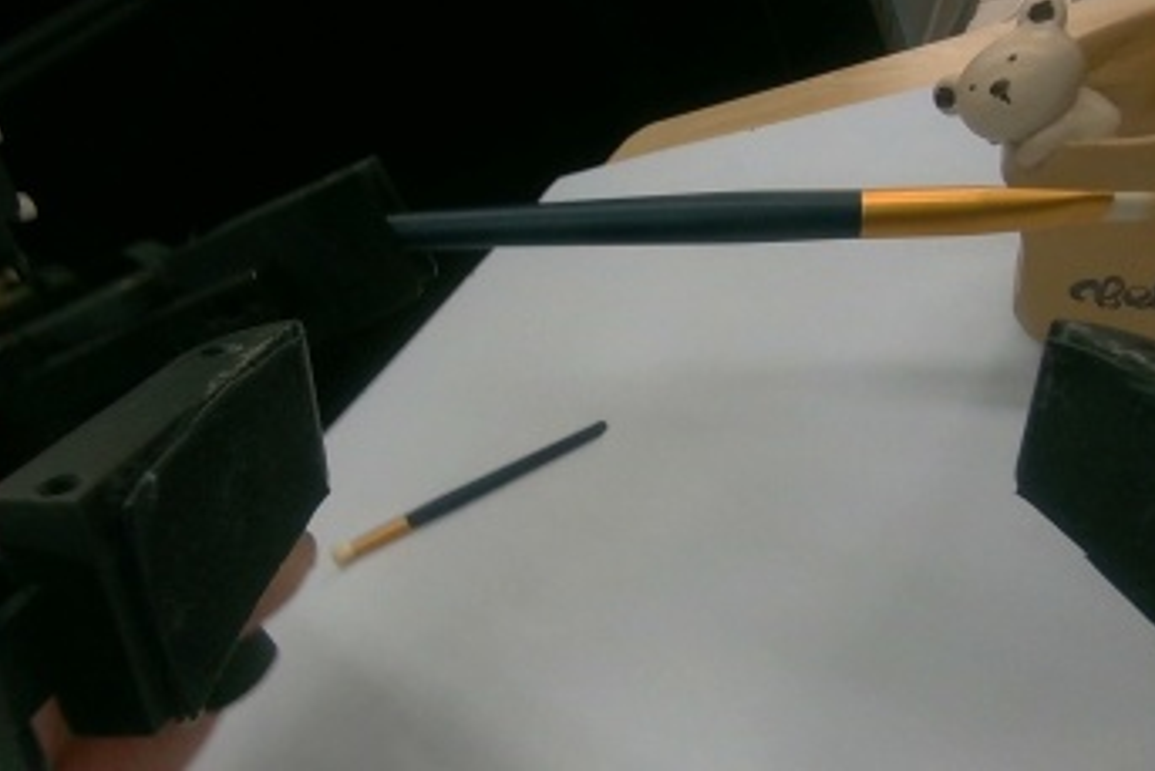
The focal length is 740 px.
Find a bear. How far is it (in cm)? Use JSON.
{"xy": [1018, 95], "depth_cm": 17.2}
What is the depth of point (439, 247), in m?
0.12
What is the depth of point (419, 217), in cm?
12.4
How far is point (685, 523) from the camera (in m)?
0.26
